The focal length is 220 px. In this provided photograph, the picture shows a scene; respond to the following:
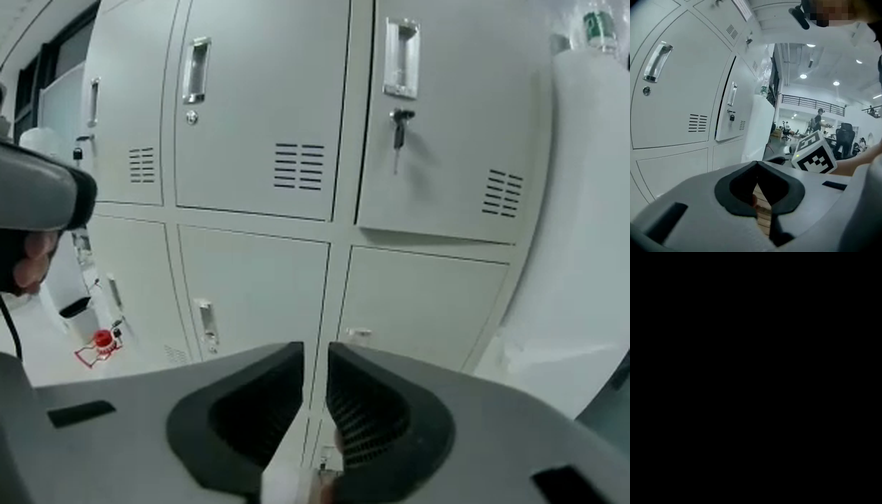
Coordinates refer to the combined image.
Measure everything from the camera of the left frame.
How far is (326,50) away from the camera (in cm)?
21.9

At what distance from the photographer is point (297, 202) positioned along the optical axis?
11.83 inches

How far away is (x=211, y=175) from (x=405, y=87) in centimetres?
29.6

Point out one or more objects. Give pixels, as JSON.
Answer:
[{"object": "tall white cabinet", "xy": [607, 239]}]

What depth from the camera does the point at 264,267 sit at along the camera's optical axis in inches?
13.63

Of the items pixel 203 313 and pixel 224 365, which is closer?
pixel 224 365

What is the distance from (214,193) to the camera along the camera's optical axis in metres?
0.314

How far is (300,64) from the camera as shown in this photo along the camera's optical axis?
230 millimetres

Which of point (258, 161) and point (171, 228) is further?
point (171, 228)

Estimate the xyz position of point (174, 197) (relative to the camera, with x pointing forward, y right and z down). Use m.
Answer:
(0.327, -0.240, -0.091)

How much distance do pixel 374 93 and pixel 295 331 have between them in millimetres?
389

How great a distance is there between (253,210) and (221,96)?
0.585ft

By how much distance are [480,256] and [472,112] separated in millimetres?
208

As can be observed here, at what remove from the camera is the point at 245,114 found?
265mm

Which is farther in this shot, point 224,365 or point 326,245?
point 326,245

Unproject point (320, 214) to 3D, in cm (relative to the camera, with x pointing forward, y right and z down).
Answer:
(30.2, 0.7, -5.3)

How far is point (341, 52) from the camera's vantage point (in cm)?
21.7

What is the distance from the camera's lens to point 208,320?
408 millimetres
